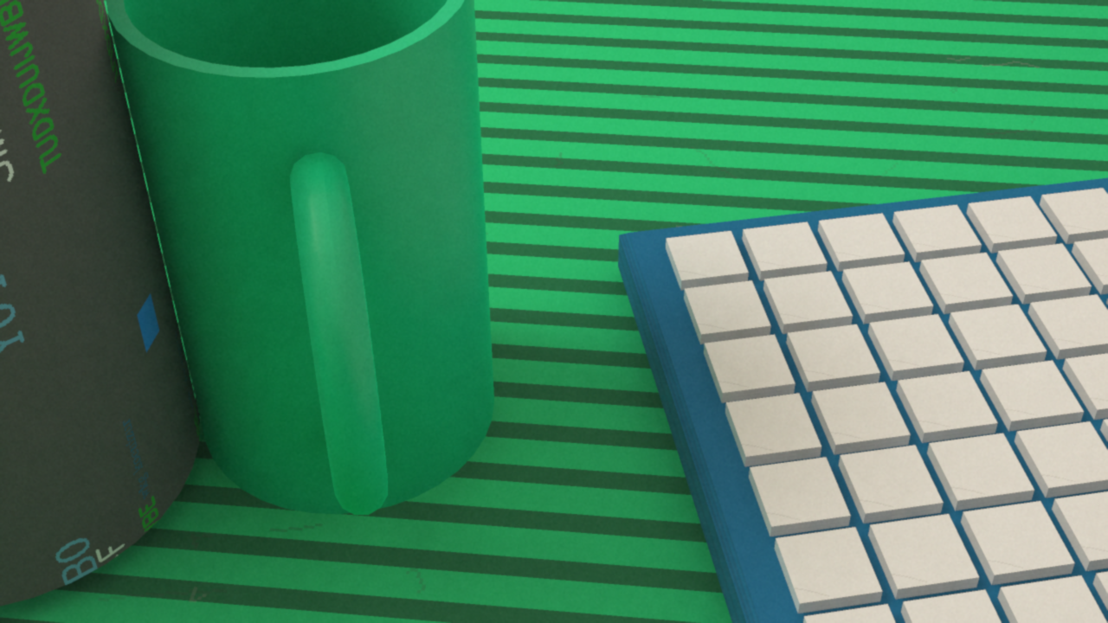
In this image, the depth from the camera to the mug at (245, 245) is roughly 27.8 centimeters.
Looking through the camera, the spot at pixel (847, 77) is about 45.0 centimeters away.
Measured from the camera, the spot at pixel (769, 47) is 46.4 centimeters away.
